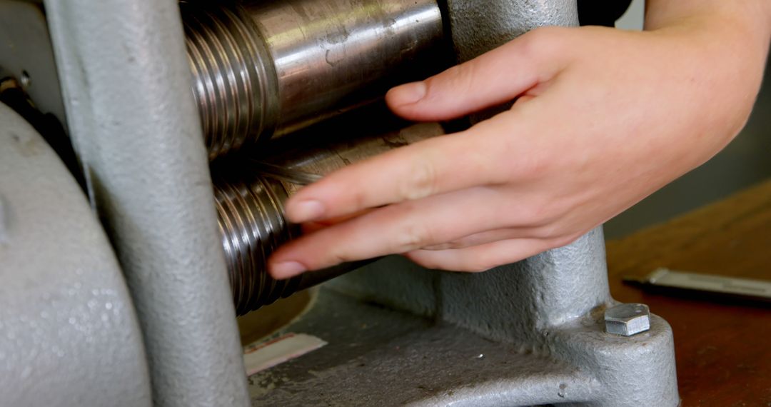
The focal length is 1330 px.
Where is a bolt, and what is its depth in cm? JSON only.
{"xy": [627, 319], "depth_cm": 50.4}
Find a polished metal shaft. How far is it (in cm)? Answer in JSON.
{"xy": [265, 210], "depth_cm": 48.3}
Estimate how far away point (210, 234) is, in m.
0.395
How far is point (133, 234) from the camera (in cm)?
38.8
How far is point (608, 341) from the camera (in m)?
0.503
